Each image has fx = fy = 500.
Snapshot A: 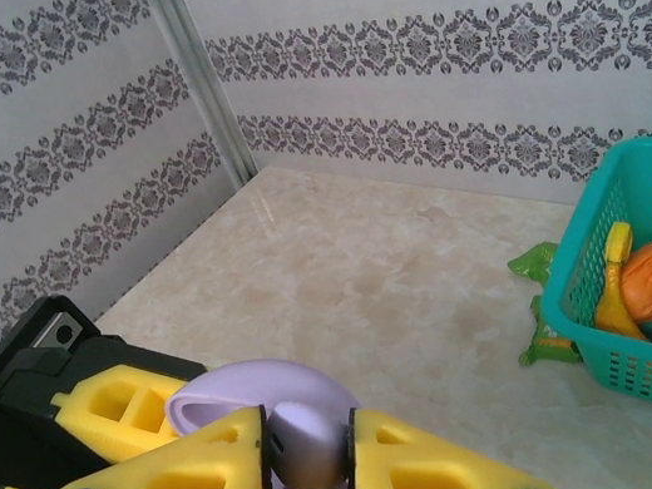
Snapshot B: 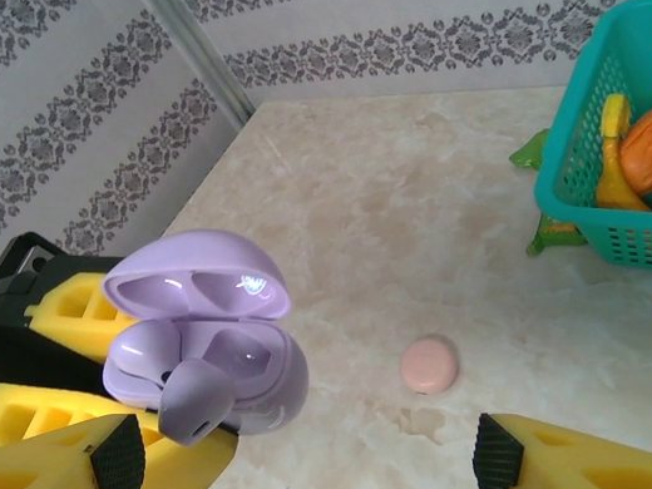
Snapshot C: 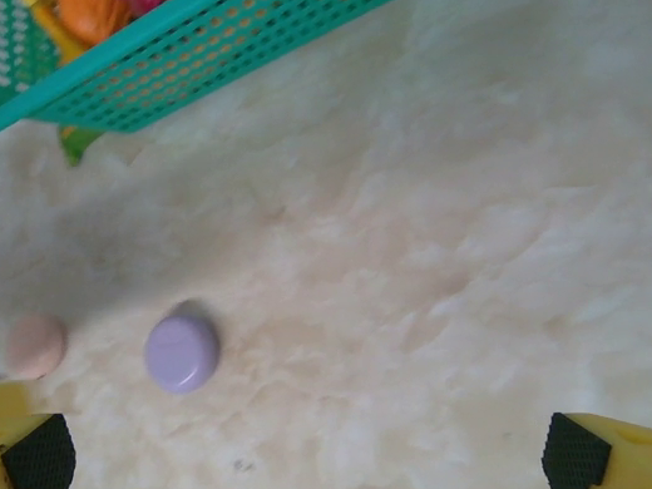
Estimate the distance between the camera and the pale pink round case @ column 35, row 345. I'd estimate 350 millimeters.
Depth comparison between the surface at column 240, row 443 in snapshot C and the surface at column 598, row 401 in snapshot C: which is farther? The surface at column 240, row 443 in snapshot C sits farther back.
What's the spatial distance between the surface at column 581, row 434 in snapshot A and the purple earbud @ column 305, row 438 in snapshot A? Looks like 396 millimeters.
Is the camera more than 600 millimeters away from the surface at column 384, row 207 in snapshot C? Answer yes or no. No.
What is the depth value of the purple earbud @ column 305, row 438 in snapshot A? Approximately 83 millimeters.
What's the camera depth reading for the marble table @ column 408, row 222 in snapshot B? That's 563 millimeters.
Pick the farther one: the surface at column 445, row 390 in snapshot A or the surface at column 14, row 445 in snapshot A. The surface at column 445, row 390 in snapshot A is the farther one.
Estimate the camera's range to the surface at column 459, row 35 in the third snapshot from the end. It's roughly 549 millimeters from the lens.
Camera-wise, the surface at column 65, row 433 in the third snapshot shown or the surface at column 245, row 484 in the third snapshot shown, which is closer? the surface at column 65, row 433 in the third snapshot shown
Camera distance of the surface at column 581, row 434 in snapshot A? It's roughly 398 millimeters from the lens.
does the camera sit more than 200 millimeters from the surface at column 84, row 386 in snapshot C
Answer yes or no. Yes.
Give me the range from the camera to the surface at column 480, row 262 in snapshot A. Around 574 millimeters.
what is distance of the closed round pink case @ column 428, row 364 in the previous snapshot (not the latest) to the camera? Approximately 424 millimeters.
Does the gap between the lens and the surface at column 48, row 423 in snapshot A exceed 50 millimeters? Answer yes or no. Yes.
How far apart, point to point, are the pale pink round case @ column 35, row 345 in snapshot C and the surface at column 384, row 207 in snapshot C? The distance is about 271 millimeters.
